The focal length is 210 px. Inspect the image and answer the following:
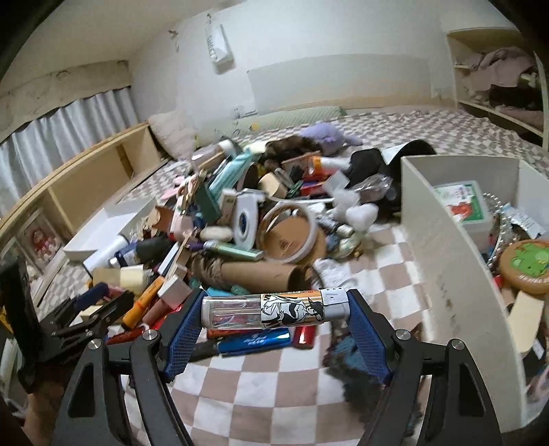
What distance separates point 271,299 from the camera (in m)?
0.105

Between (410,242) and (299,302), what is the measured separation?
0.732 feet

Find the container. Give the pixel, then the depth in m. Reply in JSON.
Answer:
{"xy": [446, 247], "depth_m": 0.136}

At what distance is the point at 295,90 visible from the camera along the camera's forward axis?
3.367 feet

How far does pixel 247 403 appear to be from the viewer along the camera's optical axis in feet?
0.492

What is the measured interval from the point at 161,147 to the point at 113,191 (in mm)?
387

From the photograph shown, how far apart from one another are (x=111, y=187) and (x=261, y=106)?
1.011 meters

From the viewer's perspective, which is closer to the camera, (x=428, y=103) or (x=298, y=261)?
(x=298, y=261)

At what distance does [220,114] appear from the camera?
116.0 cm

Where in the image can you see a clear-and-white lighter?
(275, 309)

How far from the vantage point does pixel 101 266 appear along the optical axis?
323 mm

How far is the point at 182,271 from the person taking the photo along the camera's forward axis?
28.3cm

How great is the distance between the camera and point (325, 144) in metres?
0.538

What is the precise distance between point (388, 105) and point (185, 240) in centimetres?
134.1

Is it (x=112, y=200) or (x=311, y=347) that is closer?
(x=311, y=347)

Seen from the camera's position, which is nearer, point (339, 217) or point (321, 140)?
point (339, 217)

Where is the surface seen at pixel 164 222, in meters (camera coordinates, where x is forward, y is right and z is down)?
(0.353, -0.207, -0.025)

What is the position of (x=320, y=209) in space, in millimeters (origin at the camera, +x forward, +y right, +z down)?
(311, 66, -39)

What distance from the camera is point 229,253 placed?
263mm
